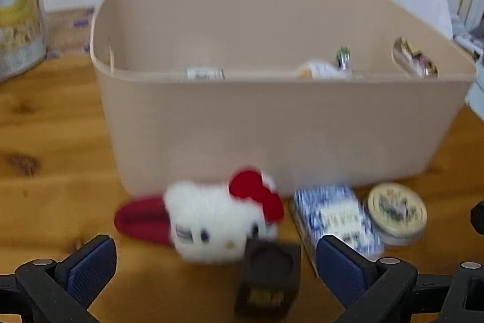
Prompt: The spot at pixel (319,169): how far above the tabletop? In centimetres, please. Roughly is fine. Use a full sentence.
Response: Relative to the tabletop, the height of the spot at pixel (319,169) is 4 centimeters.

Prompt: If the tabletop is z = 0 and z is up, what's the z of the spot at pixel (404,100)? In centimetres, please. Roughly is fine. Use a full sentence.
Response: Measured up from the tabletop, the spot at pixel (404,100) is at 10 centimeters.

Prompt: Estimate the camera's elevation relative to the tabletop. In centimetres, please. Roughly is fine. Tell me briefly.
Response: The lens's height over the tabletop is 21 centimeters.

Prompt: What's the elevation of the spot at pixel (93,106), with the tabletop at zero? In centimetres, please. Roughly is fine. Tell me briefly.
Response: The spot at pixel (93,106) is 0 centimeters above the tabletop.

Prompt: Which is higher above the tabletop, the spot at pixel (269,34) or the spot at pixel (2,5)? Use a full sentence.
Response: Of the spot at pixel (269,34) and the spot at pixel (2,5), the spot at pixel (2,5) is higher.

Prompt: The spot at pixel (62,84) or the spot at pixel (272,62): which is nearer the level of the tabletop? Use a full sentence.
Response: Of the spot at pixel (62,84) and the spot at pixel (272,62), the spot at pixel (62,84) is lower.

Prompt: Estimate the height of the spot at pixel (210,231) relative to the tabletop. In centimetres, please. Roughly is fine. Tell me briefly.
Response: The spot at pixel (210,231) is 4 centimeters above the tabletop.

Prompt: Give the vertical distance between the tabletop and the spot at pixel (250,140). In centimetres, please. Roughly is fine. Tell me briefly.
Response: The spot at pixel (250,140) is 7 centimeters above the tabletop.

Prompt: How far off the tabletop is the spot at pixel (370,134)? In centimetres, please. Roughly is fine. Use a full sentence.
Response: Measured up from the tabletop, the spot at pixel (370,134) is at 7 centimeters.

